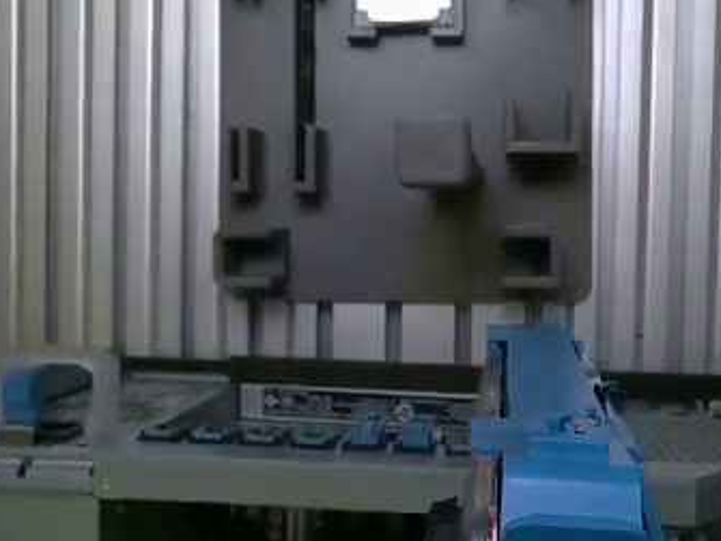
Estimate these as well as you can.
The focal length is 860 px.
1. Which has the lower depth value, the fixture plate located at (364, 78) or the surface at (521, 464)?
surface at (521, 464)
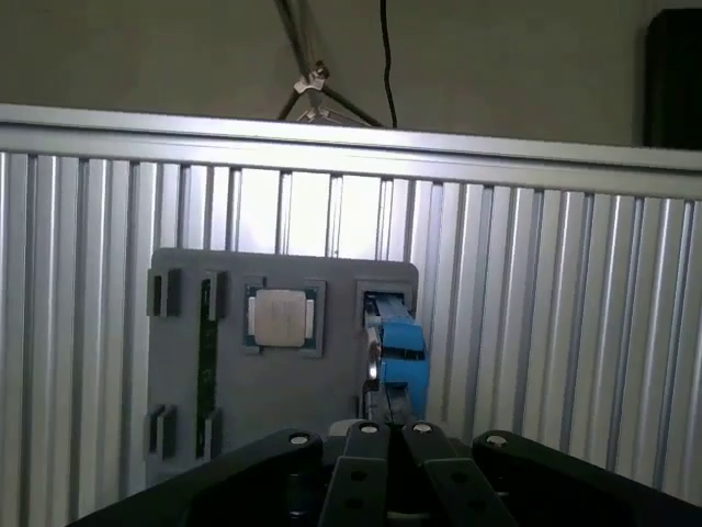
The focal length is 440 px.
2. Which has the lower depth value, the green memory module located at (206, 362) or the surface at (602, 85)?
green memory module located at (206, 362)
